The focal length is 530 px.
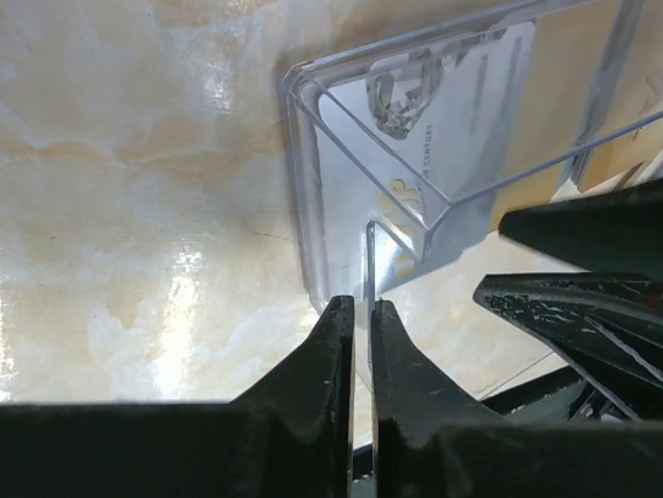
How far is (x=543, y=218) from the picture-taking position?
17.0cm

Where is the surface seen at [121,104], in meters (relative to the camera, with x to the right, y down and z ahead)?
(-0.045, -0.031, 0.116)

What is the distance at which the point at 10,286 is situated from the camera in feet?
0.426

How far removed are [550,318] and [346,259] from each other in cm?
7.0

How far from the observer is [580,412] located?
1.705ft

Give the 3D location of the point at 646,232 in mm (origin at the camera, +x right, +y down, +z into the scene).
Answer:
(95, -5, 154)

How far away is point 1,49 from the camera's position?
99 millimetres

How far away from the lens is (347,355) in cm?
10.3

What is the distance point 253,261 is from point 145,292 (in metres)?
0.033

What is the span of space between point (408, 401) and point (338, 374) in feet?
0.057

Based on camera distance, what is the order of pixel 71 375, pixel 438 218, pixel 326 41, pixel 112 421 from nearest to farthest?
pixel 112 421
pixel 326 41
pixel 71 375
pixel 438 218

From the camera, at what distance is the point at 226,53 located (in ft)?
0.393

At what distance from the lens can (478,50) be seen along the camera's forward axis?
15.4cm

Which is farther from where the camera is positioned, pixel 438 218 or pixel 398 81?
pixel 438 218

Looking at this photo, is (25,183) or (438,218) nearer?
(25,183)

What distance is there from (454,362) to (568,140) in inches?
5.84

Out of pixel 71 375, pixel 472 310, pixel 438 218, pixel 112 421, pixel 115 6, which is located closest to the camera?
pixel 112 421

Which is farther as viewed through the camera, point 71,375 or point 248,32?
point 71,375

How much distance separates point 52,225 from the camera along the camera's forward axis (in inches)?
4.93

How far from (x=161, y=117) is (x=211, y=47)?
1.9 cm

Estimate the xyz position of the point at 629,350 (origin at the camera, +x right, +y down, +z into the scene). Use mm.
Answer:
(85, 29, 146)

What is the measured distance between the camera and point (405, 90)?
150 mm
